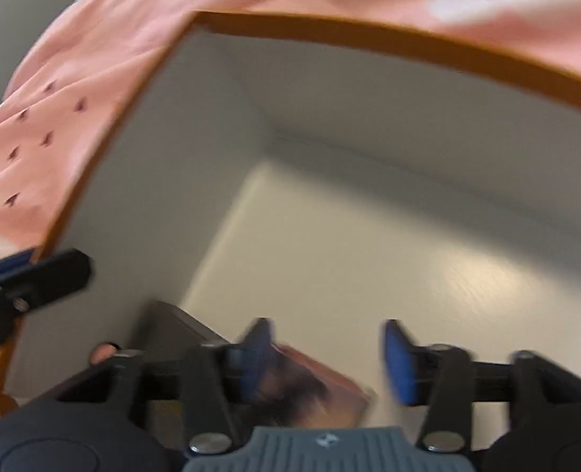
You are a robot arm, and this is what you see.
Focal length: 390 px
Q1. How far back from the lens is the point at <68, 326>?
A1. 0.169 m

Q2. How much farther off is the point at <33, 257> than the point at <93, 441>?
A2. 0.089 m

Q3. i need the depth for the point at <48, 134>
A3. 0.308 m

Q4. What depth would a depth sensor at the camera report for the point at <315, 206>?
A4. 0.230 m

Q5. How far apart are the point at <48, 134> and the point at <528, 95> in real space, point to point?
A5. 0.364 m

